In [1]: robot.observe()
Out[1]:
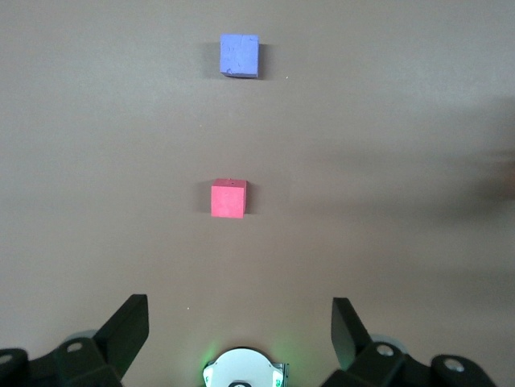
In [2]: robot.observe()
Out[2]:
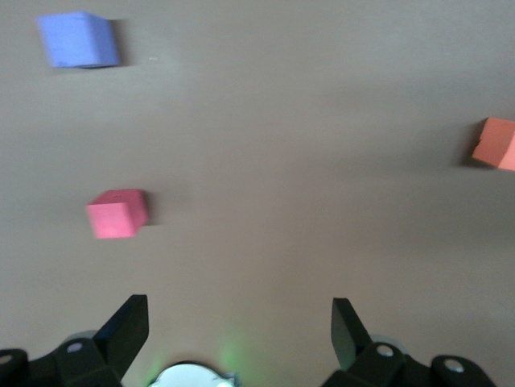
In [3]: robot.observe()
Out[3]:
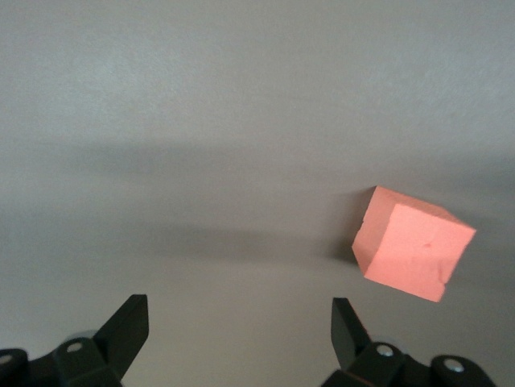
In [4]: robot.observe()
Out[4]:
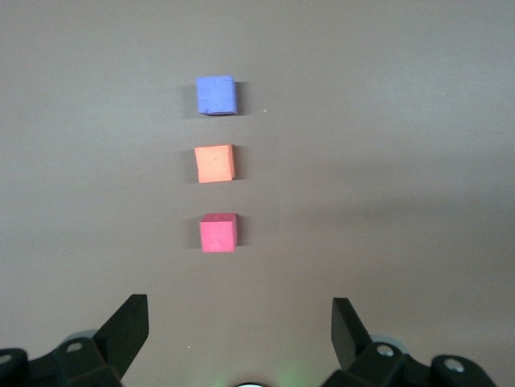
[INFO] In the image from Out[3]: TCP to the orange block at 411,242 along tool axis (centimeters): 6.3
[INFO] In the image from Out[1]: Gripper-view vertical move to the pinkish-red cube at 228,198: up
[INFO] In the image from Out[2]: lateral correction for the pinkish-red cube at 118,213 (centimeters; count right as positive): -20.7
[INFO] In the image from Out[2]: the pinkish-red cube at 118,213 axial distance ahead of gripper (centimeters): 31.4
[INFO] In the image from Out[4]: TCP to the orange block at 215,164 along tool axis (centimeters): 39.8
